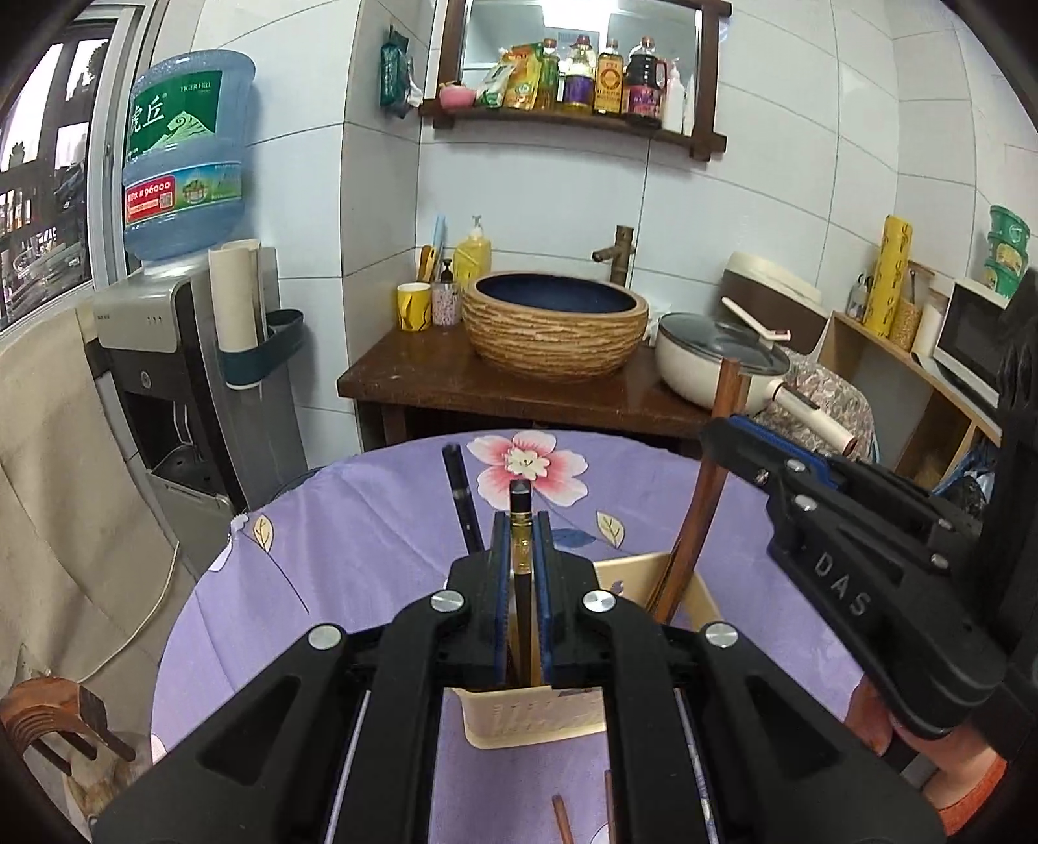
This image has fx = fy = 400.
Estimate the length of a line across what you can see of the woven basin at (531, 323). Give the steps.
Real size ~ 33.5 cm
Edges: (462, 313), (640, 340)
Size in the image = sqrt((640 - 462)**2 + (340 - 313)**2) = 180 px
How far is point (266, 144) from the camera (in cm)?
50.9
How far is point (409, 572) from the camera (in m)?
0.357
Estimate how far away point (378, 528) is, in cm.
39.6
